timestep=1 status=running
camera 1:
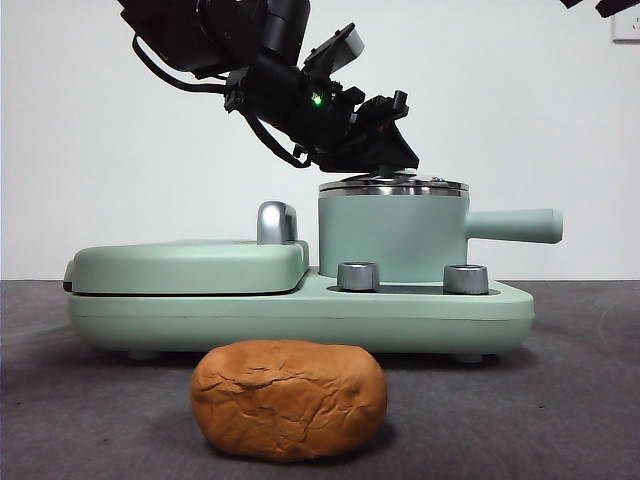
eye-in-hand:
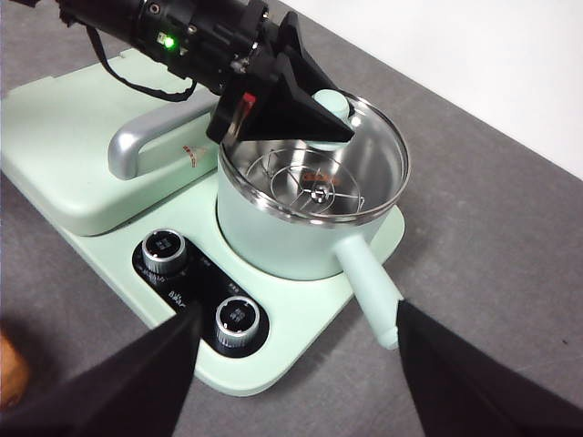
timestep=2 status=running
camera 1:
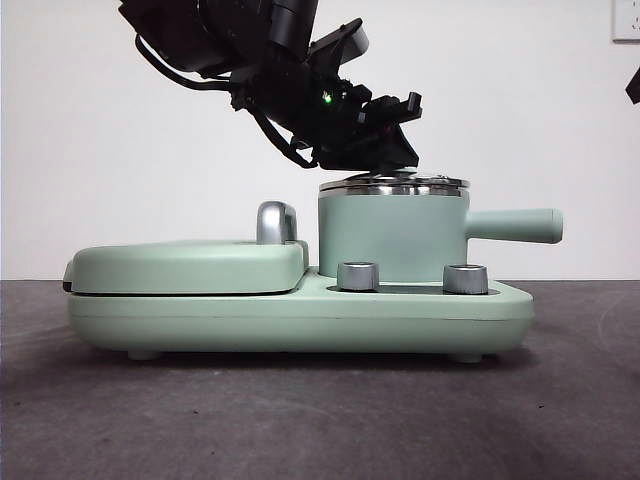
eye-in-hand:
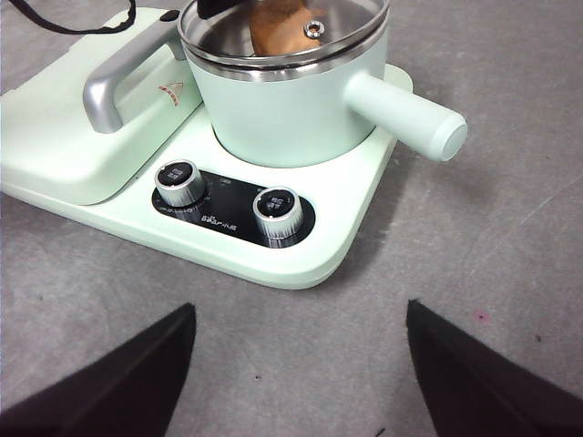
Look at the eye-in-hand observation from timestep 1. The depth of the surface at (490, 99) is 25.2 in.
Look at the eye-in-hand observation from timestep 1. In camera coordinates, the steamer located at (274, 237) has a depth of 12.3 in.
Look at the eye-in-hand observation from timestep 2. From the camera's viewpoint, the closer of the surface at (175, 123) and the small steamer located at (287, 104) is the small steamer located at (287, 104).
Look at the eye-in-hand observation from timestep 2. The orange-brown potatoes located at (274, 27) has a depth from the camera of 12.3 in.
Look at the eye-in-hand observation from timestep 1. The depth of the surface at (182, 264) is 13.3 in.
